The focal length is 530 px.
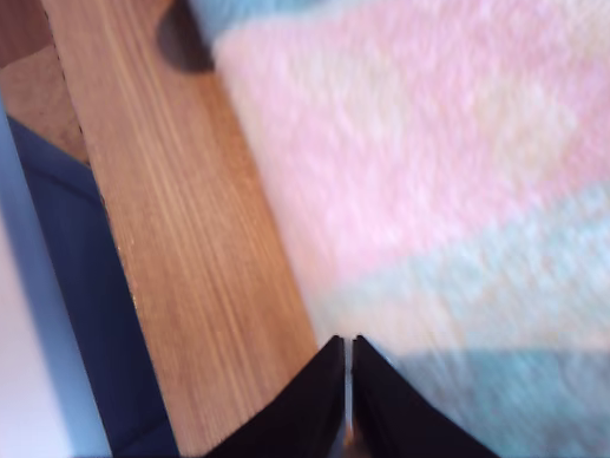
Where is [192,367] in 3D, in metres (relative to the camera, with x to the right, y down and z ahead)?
(-0.032, 0.040, 0.156)

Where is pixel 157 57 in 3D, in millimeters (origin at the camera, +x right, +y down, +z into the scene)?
(-46, -54, 173)

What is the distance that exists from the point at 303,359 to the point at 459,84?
90 millimetres

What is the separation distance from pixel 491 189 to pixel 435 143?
2.0cm

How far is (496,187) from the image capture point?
0.477 ft

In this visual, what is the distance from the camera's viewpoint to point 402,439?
8.1cm

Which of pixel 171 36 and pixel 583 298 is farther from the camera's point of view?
pixel 171 36

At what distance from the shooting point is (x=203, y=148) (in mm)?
166

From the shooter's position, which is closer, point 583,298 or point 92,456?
point 583,298

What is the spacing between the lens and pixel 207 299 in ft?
0.52

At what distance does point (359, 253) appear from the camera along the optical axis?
5.94 inches

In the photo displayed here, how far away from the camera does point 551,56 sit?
0.15 metres

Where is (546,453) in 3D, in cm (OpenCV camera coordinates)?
(6.3, 5.8, 13.5)

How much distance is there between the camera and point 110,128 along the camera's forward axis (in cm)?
17.2

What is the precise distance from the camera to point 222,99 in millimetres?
167

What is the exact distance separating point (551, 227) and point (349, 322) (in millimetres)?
61

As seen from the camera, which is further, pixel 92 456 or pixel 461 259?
pixel 92 456

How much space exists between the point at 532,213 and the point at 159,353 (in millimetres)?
113

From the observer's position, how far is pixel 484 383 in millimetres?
140

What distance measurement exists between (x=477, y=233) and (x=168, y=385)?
0.10 m

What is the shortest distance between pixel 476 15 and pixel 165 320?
126 millimetres
